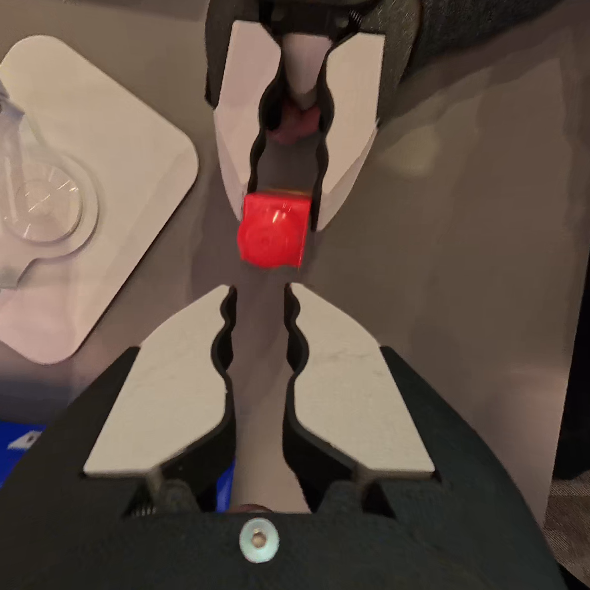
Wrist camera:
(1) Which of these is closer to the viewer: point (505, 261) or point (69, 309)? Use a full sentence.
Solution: Weighing point (505, 261) against point (69, 309) for camera distance, the nearer is point (69, 309).
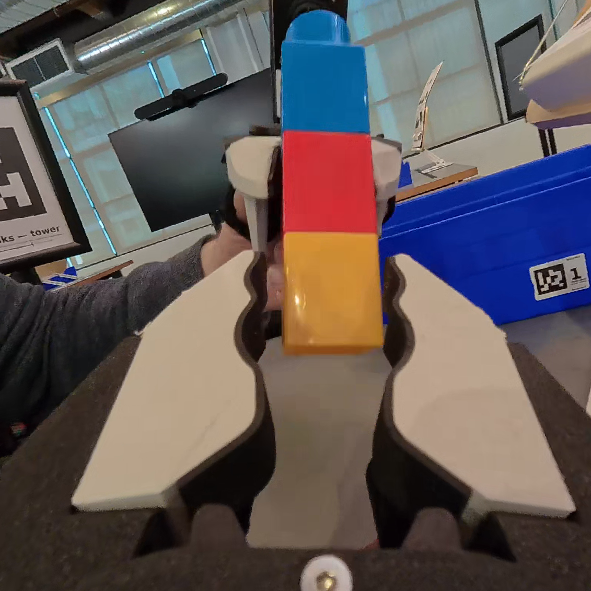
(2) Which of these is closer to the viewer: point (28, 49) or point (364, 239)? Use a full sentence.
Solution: Weighing point (28, 49) against point (364, 239) for camera distance, the nearer is point (364, 239).
